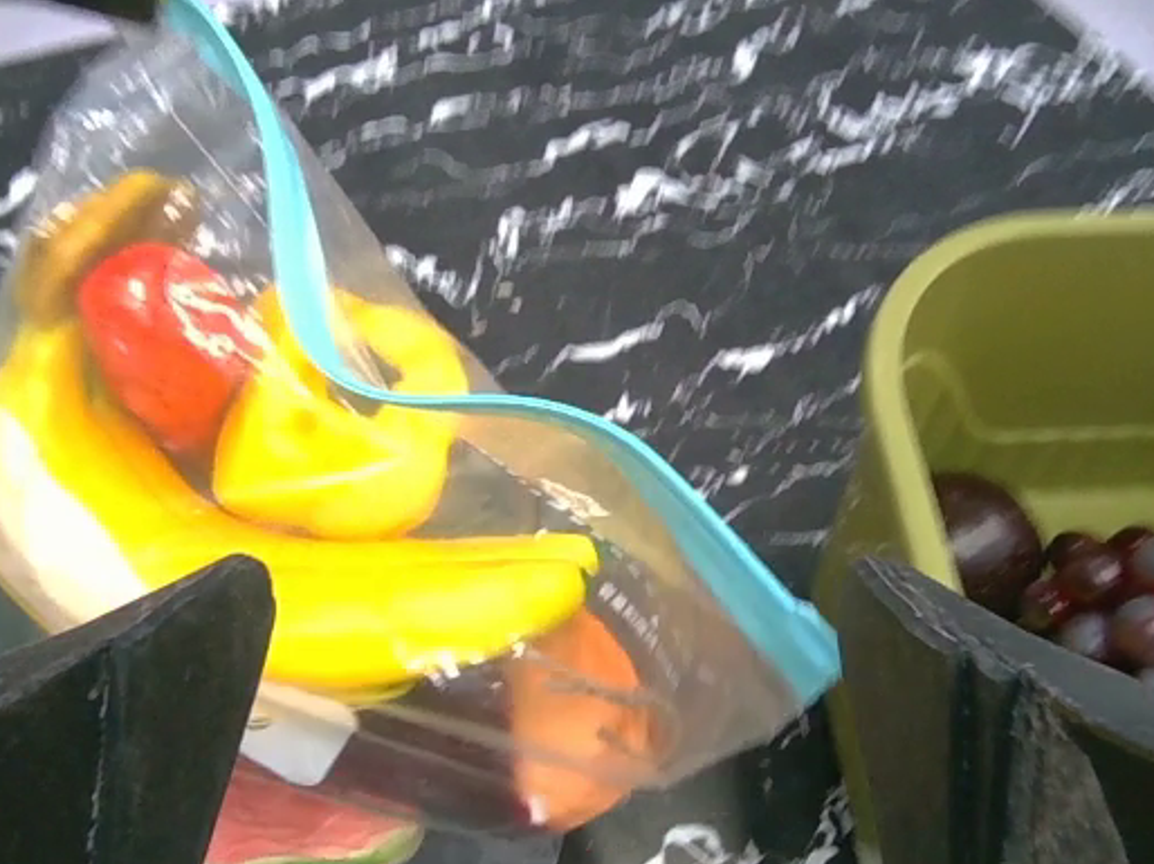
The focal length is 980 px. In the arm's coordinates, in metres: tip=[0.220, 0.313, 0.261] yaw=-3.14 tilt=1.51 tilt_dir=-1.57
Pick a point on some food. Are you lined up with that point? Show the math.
Food: at (297, 847)
Spot straight below the gripper: (546, 802)
Gap right in the picture ≈ -0.068 m
Gap up in the picture ≈ -0.001 m
Picture right, in the arm's axes = (cos(yaw), sin(yaw)) = (cos(-3.14), sin(-3.14)) = (-1.000, -0.002)
Picture up, in the arm's axes = (-sin(yaw), cos(yaw)) = (0.002, -1.000)
Move = gap right * picture right + gap up * picture up = -0.068 * (-1.000, -0.002) + (-0.001) * (0.002, -1.000) = (0.068, 0.001) m
New position = tip + move = (0.220, 0.313) + (0.068, 0.001) = (0.288, 0.314) m
Distance to move = sqrt(0.068^2 + 0.001^2) = 0.068 m
Lined up (within 0.02 m)? 0.068 >= 0.02, so no
